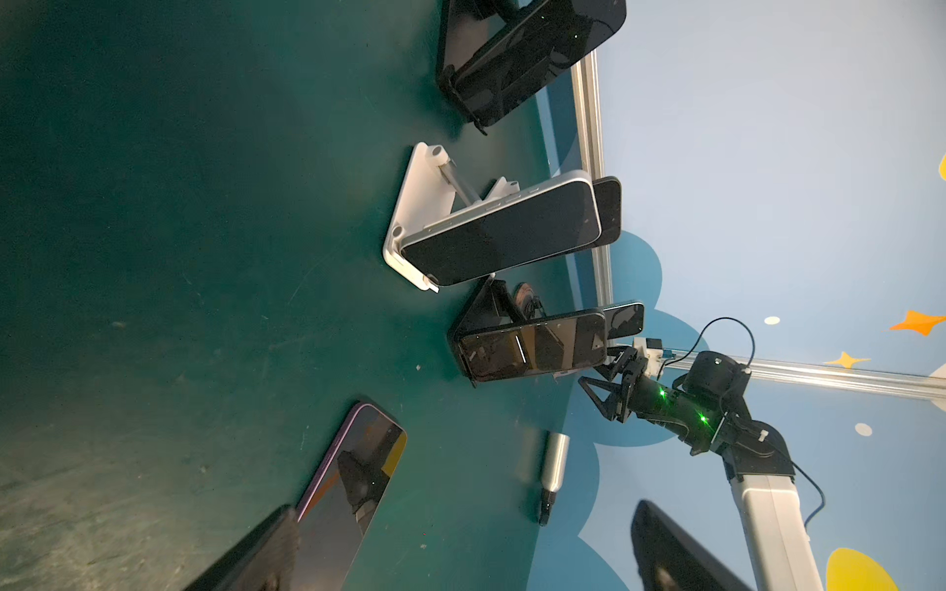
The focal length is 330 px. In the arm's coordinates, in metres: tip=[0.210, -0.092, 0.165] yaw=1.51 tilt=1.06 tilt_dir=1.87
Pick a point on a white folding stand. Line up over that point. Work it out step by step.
White folding stand: pixel (409, 205)
Spot straight below the gripper: (205, 409)
Error right in the picture ≈ 0.150 m
Error up in the picture ≈ 0.115 m
Picture right, in the arm's axes = (cos(yaw), sin(yaw)) = (cos(1.51), sin(1.51)) = (0.061, 0.998)
Picture up, in the arm's axes = (-sin(yaw), cos(yaw)) = (-0.998, 0.061)
Move = error right × picture right + error up × picture up = 0.150 × (0.061, 0.998) + 0.115 × (-0.998, 0.061) = (-0.106, 0.157) m
Target = tip + move = (0.210, -0.092) + (-0.106, 0.157) = (0.104, 0.065) m
Length of the move = √((-0.106)² + 0.157²) = 0.189 m
Lined up before the move (within 0.02 m)? 0.189 ≥ 0.02, so no
